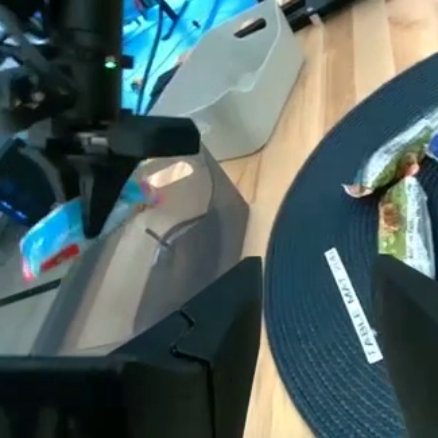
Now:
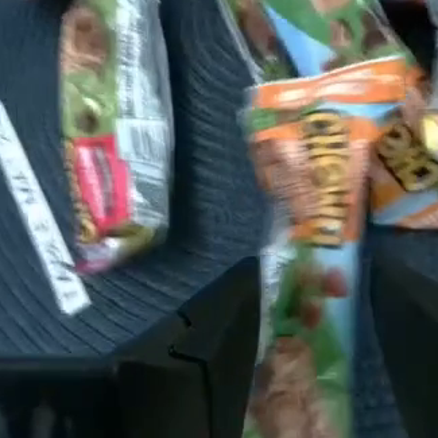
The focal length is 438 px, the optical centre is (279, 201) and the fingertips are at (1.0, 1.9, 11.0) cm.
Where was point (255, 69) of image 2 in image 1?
out of view
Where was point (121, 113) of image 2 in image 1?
[407, 257]
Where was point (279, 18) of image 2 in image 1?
out of view
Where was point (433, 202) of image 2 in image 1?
out of view
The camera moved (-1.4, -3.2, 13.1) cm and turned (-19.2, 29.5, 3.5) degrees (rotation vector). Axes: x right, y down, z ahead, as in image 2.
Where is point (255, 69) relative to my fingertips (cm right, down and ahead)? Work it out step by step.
Match in image 1: out of view, so can't triangulate
Depth: about 15.1 cm
Right of the camera = (x - centre x) * depth / focal length = (255 - 279) * 15.1 / 438 = -0.8 cm
Down from the camera = (y - centre y) * depth / focal length = (69 - 201) * 15.1 / 438 = -4.6 cm
From the fingertips = (right, down, depth) - fingertips = (-0.8, -4.6, 15.1) - (1.0, 1.9, 11.0) = (-1.8, -6.5, 4.1) cm
If I closed now, would that point be between the fingertips? no
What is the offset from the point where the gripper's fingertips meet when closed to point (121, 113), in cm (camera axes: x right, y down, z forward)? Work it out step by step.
Match in image 1: (407, 257)
Lens distortion: small
With the camera's turn undone = (407, 257) rotated by (19.2, -29.5, -3.5) degrees = (173, 105)
Shift in x = 173 - 121 = 52 px
Pixels from centre = 173 - 279 = -106 px
Depth = (focal length * move right - pixels from centre * move ahead) / shift = (438 * (-1.4) - (-106) * 13.1) / 52 = (-613.2 - (-1388.6)) / 52 = 775.4 / 52 = 14.9 cm
Right of the camera = (x - centre x) * depth / focal length = (121 - 279) * 14.9 / 438 = -5.4 cm
Down from the camera = (y - centre y) * depth / focal length = (113 - 201) * 14.9 / 438 = -3.0 cm
From the fingertips = (right, down, depth) - fingertips = (-5.4, -3.0, 14.9) - (1.0, 1.9, 11.0) = (-6.4, -4.9, 3.9) cm
If I closed now, would that point be between the fingertips? no
